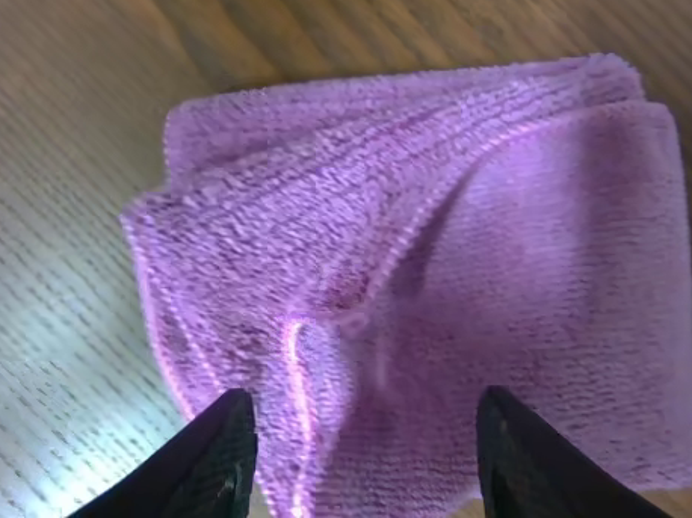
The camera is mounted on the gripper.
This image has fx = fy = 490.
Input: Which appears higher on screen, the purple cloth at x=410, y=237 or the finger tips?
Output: In the photo, the purple cloth at x=410, y=237 appears higher than the finger tips.
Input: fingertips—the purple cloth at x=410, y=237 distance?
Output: That's about 49 mm.
